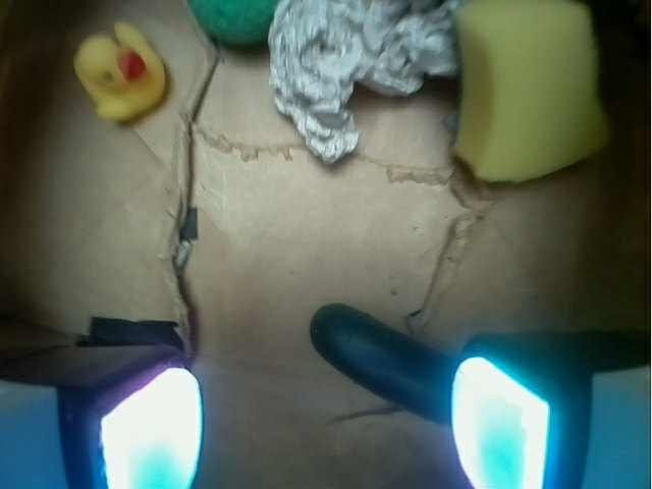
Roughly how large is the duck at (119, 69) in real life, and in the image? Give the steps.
Real size ≈ 2.9 cm
Opposite edges: (102, 35), (142, 113)
Size in the image = sqrt((142 - 102)^2 + (113 - 35)^2) = 88 px
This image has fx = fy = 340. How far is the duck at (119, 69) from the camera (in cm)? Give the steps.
Depth = focal length * real size / size in the image = 340 * 2.9 / 88 = 11.2 cm
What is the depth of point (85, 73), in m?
0.110
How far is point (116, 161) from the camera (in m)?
0.135
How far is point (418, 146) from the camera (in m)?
0.126
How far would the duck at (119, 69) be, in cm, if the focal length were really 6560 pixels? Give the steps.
Depth = focal length * real size / size in the image = 6560 * 2.9 / 88 = 216.2 cm
